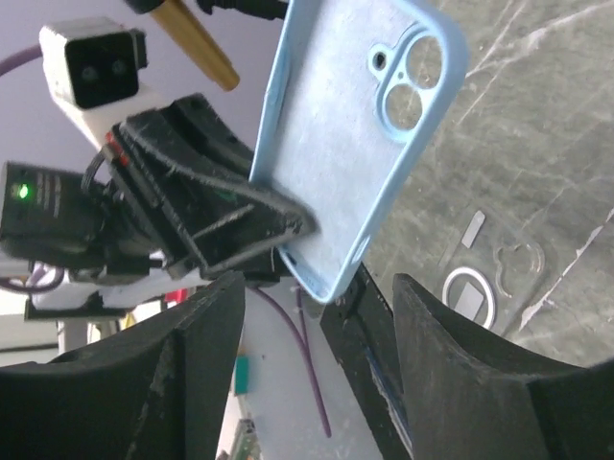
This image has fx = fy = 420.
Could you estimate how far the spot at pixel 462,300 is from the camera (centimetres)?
32.1 cm

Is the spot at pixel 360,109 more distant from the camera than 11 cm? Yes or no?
Yes

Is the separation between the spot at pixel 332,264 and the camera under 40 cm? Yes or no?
Yes

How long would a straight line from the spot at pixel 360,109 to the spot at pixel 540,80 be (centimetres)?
17.7 cm

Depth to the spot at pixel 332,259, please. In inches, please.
8.0 in

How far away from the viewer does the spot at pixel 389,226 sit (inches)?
16.4 in

